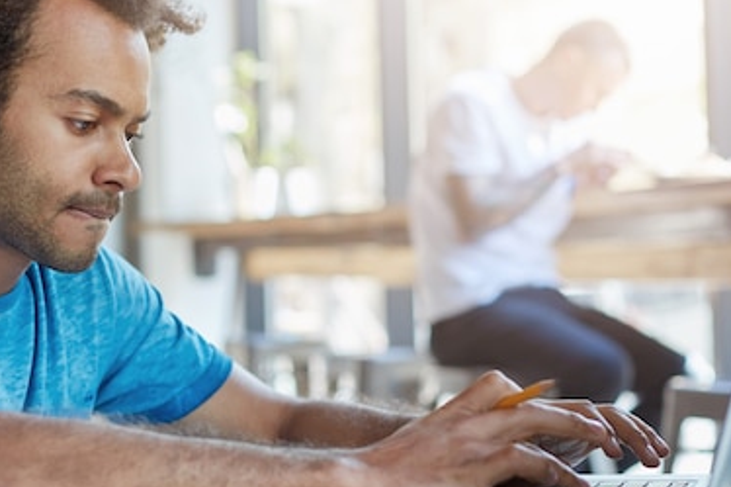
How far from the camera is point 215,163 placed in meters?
7.12

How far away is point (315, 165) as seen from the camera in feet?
21.7

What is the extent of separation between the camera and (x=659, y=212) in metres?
3.72

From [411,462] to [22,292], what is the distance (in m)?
0.65

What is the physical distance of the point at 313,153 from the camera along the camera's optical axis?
6660 millimetres

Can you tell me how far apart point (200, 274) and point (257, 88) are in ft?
2.93

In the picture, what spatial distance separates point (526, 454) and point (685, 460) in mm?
2537

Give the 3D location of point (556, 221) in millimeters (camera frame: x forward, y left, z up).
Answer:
(4107, -494, 56)

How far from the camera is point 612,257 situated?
428 centimetres

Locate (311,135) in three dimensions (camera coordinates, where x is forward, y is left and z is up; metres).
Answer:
(6.69, 0.23, 0.46)

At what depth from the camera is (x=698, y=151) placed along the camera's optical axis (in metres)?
4.40

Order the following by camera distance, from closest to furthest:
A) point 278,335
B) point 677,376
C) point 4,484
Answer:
point 4,484, point 677,376, point 278,335

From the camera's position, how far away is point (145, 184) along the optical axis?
288 inches

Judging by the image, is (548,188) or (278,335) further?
(278,335)

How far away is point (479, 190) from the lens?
4.02 meters

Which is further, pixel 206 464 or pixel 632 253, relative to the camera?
pixel 632 253

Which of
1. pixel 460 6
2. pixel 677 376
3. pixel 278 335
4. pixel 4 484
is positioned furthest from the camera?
pixel 278 335

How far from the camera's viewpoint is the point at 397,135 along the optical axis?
5863mm

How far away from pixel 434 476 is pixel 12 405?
62 cm

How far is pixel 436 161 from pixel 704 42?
826 millimetres

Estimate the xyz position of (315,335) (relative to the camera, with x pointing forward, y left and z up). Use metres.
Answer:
(6.72, 0.21, -0.39)

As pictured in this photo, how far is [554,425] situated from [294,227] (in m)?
4.37

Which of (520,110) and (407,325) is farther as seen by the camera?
(407,325)
